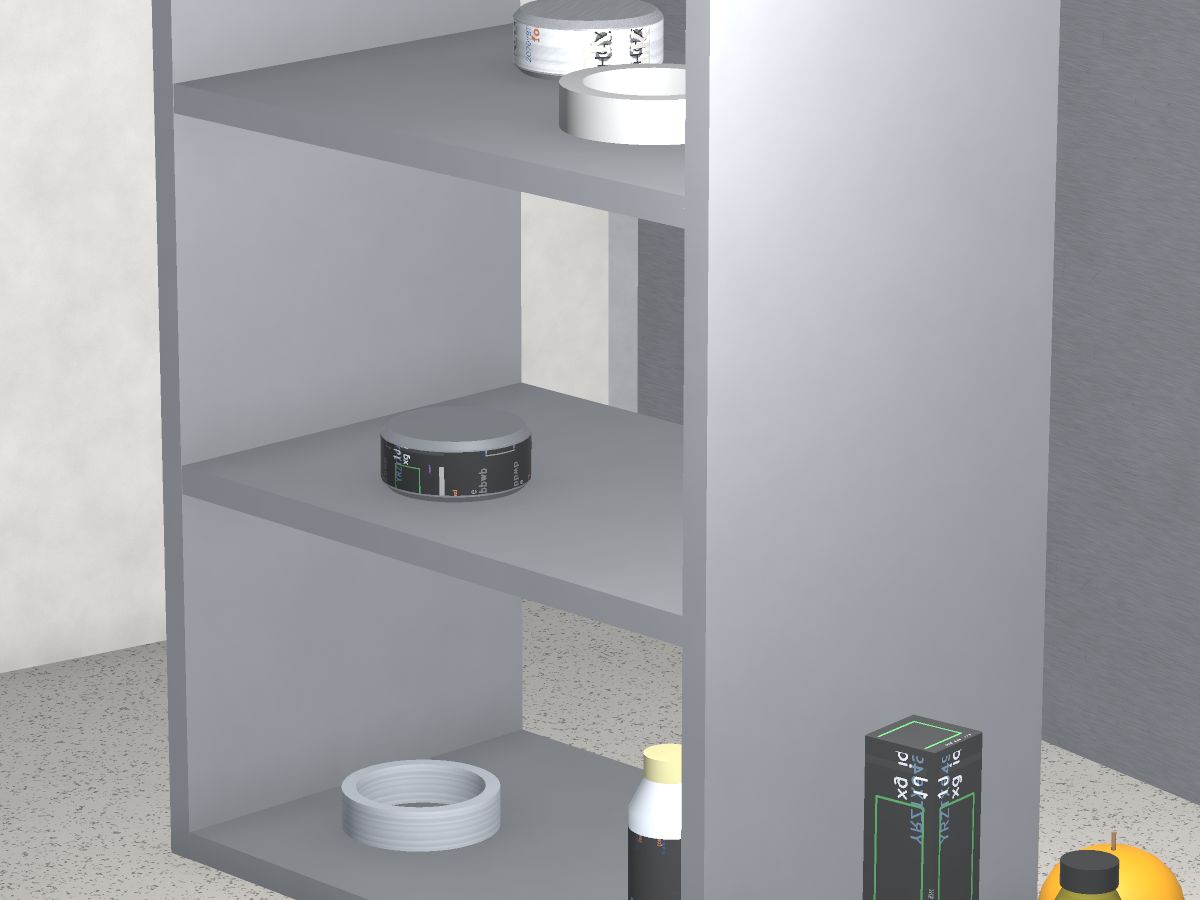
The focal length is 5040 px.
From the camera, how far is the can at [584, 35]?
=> About 2.81 meters
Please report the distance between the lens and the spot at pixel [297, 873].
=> About 2.87 meters
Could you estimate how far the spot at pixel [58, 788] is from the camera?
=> About 3.06 meters
